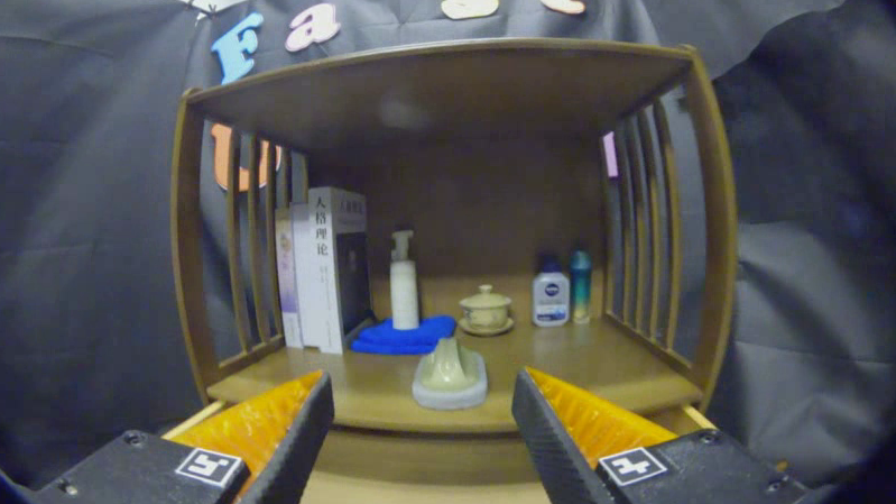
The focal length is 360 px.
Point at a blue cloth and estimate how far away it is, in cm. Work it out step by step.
Location: (380, 339)
Opposite edges: (354, 340), (452, 333)
Apparent span = √((452 − 354)² + (340 − 333)²) = 98 px
Physical span ≈ 14.6 cm
Distance from the camera = focal length × physical span ÷ apparent span = 360 × 14.6 ÷ 98 = 53.6 cm
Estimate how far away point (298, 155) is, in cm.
62.0
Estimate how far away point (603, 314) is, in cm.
57.4
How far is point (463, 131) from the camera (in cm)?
55.1
